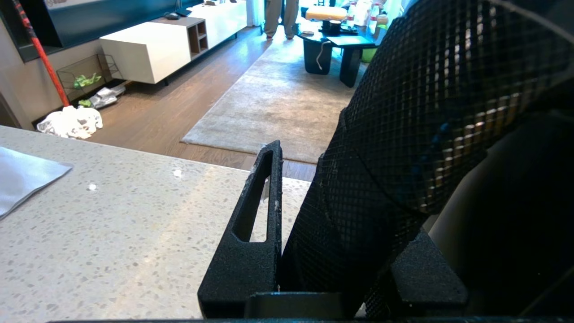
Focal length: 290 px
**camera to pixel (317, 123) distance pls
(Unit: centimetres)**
Looks like 216.0 cm.

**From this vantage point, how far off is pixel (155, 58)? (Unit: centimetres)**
Its depth is about 234.5 cm.

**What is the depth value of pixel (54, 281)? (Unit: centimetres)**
Somewhere near 21.5 cm.

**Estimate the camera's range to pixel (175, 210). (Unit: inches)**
I'd say 10.8 in.

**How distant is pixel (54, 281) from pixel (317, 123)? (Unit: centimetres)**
~202.3 cm

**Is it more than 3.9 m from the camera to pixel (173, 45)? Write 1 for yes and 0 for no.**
0

